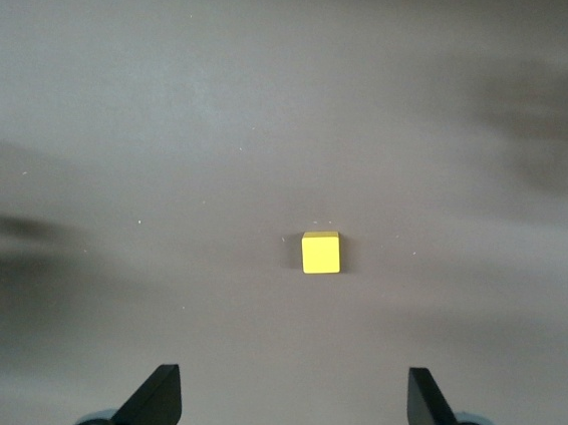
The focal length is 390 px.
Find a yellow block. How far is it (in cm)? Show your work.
Position in the image: (321, 253)
Edges: (301, 252), (340, 252)
Span in the image = 340 − 301 = 39 px
Physical span ≈ 5.2 cm
Depth = focal length × physical span ÷ span in the image = 390 × 5.2 ÷ 39 = 52.0 cm
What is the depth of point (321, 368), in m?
0.608
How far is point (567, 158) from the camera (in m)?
0.529
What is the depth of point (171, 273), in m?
0.594
